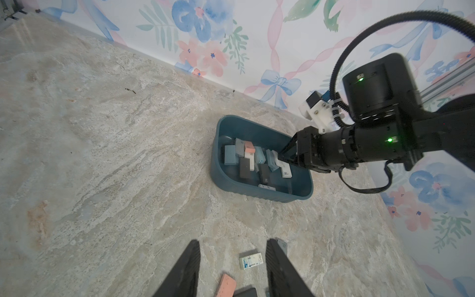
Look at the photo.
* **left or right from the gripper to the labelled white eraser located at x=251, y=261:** Right
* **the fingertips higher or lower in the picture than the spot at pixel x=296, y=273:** Higher
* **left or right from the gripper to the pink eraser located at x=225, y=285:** Left
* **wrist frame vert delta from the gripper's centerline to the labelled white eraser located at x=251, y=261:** Down 21.0cm
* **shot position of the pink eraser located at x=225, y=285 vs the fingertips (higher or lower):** Lower
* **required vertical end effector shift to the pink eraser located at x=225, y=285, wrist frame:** Down 20.8cm
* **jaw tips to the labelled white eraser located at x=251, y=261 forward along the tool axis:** 11.9cm
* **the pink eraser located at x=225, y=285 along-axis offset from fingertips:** 8.3cm
